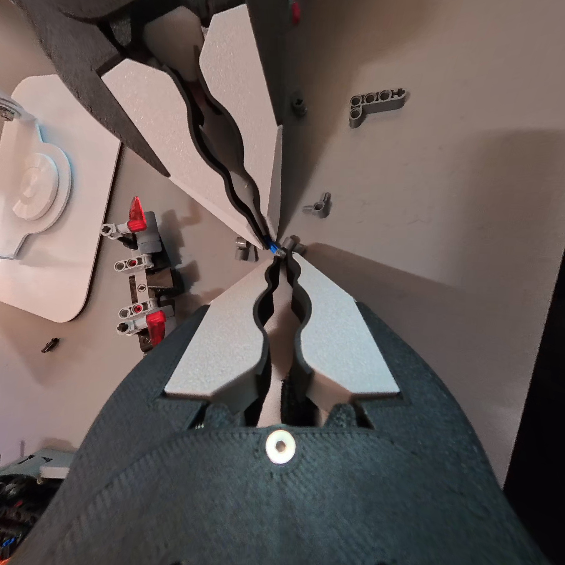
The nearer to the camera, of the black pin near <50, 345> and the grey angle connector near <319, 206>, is the grey angle connector.
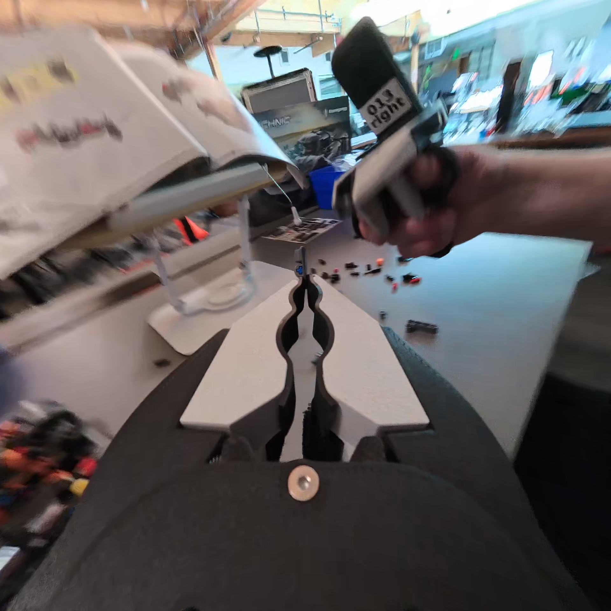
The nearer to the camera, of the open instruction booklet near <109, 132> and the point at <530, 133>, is the open instruction booklet near <109, 132>.
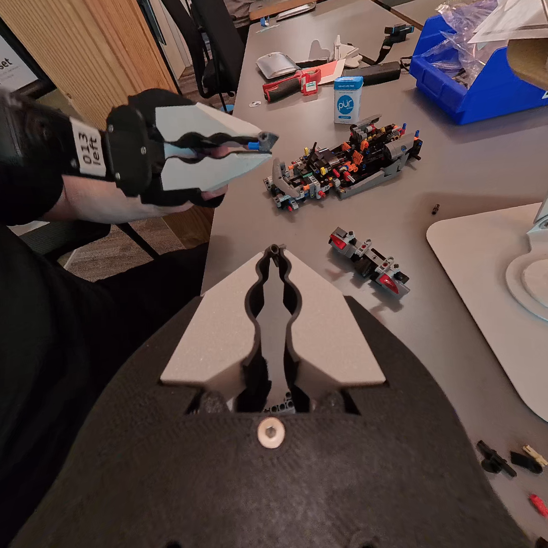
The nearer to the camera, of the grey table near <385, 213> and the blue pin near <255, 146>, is the blue pin.
